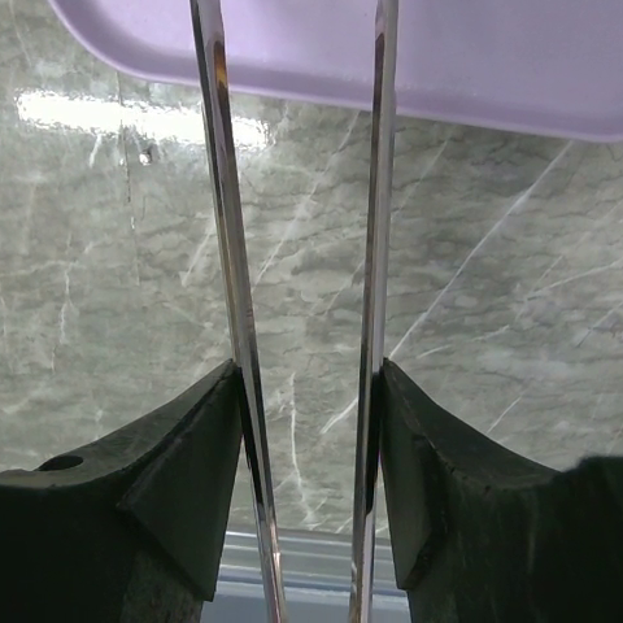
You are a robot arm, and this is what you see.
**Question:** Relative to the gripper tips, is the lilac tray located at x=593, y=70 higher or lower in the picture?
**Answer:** Higher.

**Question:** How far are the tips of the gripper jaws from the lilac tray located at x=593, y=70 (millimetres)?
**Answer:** 142 mm.

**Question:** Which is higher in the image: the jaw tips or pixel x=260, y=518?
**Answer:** The jaw tips.

